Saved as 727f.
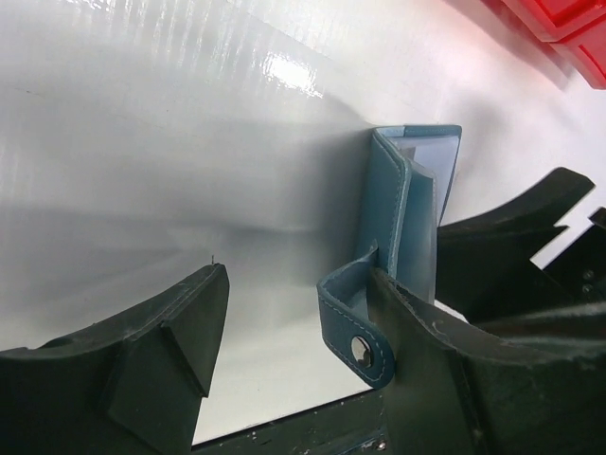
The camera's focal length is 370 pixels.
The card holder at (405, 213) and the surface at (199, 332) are 8.7 centimetres apart.
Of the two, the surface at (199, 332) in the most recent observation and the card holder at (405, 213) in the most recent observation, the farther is the card holder at (405, 213) in the most recent observation.
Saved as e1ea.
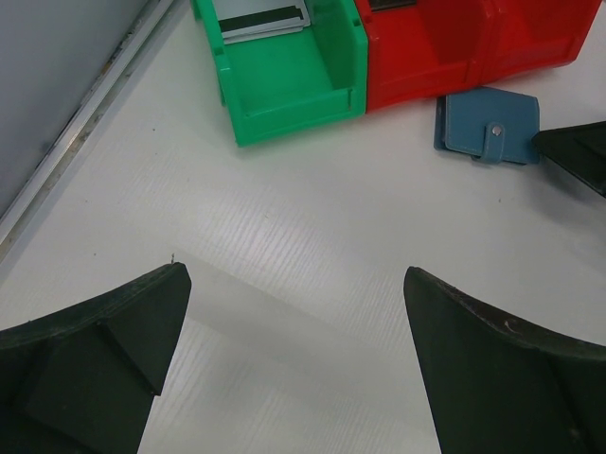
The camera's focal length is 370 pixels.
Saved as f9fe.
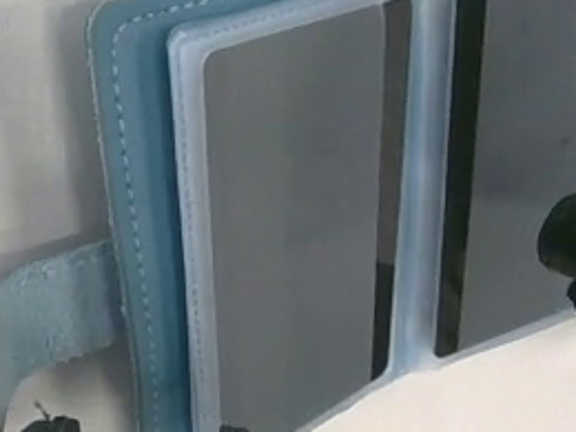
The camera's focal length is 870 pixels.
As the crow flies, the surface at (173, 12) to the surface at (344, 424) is 11.4 centimetres.
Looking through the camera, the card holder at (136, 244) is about 14.3 centimetres away.
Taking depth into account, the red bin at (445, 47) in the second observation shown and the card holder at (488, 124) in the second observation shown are 8.9 centimetres apart.
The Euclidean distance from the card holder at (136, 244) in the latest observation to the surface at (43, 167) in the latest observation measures 2.1 centimetres.
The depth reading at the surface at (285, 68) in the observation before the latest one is 36.2 centimetres.
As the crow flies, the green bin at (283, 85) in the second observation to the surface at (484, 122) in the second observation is 20.3 centimetres.
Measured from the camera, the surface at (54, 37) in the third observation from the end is 10.2 centimetres away.
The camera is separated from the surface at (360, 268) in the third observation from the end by 14.3 centimetres.
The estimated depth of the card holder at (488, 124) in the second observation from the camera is 36.4 centimetres.
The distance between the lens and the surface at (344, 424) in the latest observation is 21.1 centimetres.
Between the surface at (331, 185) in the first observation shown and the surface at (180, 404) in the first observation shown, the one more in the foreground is the surface at (180, 404) in the first observation shown.
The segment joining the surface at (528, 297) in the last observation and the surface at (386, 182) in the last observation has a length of 6.1 centimetres.
